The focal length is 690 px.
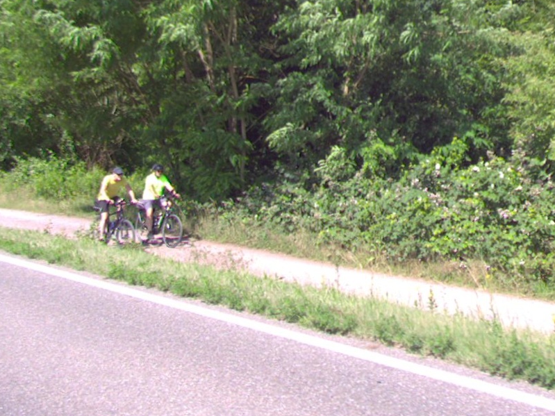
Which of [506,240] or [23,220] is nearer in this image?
[506,240]

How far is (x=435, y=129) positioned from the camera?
53.5 feet

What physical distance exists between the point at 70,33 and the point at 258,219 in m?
5.43

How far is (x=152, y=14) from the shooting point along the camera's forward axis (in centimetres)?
1627

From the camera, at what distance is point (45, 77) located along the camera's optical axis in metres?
19.6

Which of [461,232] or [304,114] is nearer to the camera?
[461,232]

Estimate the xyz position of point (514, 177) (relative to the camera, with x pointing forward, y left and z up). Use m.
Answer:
(11.77, -4.17, 0.49)

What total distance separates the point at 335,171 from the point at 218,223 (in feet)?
10.7

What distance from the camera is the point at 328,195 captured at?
16392 millimetres

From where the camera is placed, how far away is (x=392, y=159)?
624 inches

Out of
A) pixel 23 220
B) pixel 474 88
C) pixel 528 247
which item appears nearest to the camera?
pixel 528 247

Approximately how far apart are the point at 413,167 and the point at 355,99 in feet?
7.30

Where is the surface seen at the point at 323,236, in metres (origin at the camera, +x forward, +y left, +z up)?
(15.08, -1.02, -0.58)

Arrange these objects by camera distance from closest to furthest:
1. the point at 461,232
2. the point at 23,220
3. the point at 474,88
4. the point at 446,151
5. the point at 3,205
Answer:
1. the point at 461,232
2. the point at 446,151
3. the point at 474,88
4. the point at 23,220
5. the point at 3,205

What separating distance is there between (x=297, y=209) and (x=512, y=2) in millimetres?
6549

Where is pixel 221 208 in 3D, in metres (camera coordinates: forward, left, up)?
(18.35, 1.34, 0.01)

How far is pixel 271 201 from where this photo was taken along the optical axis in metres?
17.3

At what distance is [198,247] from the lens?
16256 mm

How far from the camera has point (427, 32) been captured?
14491 millimetres

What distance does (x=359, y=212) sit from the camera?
49.4ft

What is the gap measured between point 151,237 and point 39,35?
5.38 metres

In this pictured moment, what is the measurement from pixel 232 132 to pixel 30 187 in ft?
46.9

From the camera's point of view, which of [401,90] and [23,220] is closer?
[401,90]
